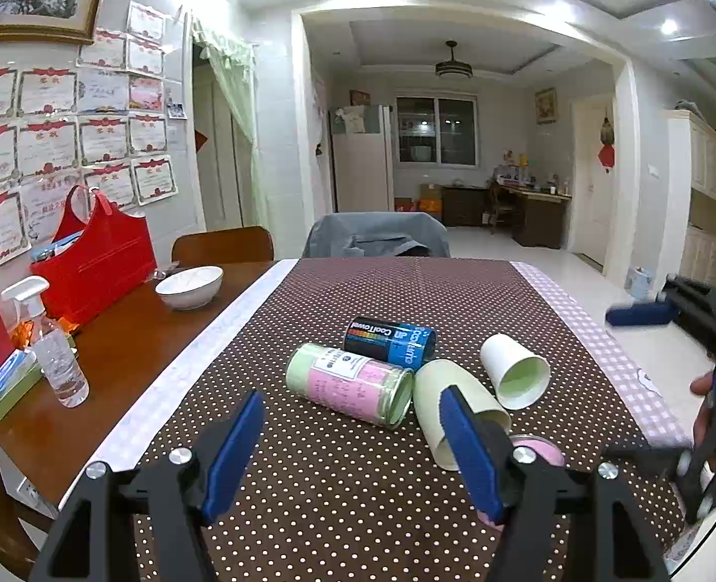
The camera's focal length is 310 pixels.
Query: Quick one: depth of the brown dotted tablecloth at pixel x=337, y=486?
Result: 24.4cm
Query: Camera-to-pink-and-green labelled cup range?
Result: 29.9cm
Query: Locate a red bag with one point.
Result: x=93, y=267
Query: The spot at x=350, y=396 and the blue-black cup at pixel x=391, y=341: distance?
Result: 9.8cm
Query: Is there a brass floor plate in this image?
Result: No
